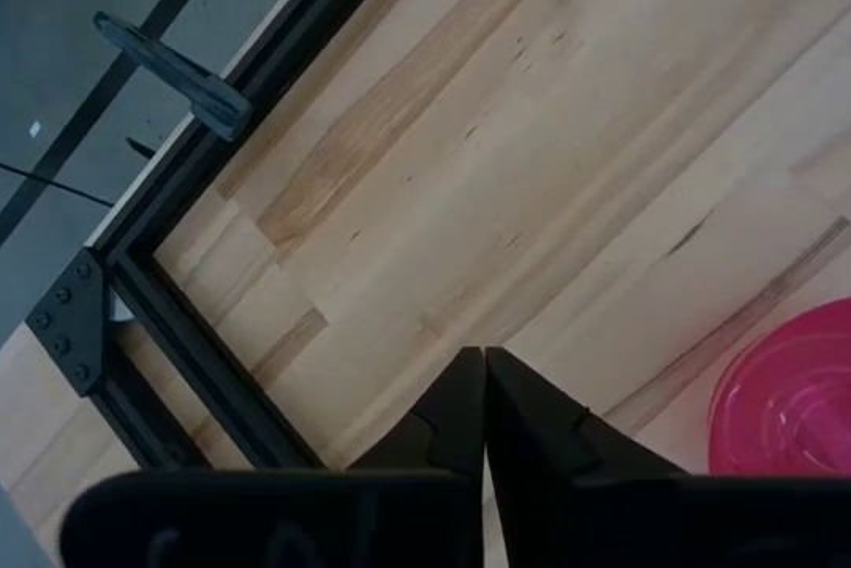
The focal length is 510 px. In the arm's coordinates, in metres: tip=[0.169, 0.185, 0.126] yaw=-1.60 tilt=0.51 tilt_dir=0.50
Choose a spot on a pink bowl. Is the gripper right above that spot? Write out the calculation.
Pink bowl: pixel (837, 393)
Spot straight below the gripper: (548, 352)
Offset right in the image ≈ 0.120 m
Offset up in the image ≈ -0.018 m
Image right, in the arm's axes = (cos(yaw), sin(yaw)) = (cos(-1.60), sin(-1.60)) = (-0.029, -1.000)
Image up, in the arm's axes = (-sin(yaw), cos(yaw)) = (1.000, -0.029)
Move = offset right × image right + offset up × image up = 0.120 × (-0.029, -1.000) + (-0.018) × (1.000, -0.029) = (-0.021, -0.119) m
New position = tip + move = (0.169, 0.185) + (-0.021, -0.119) = (0.148, 0.066) m
Distance to move = √((-0.021)² + (-0.119)²) = 0.121 m
Lined up (within 0.02 m)? 0.121 ≥ 0.02, so no
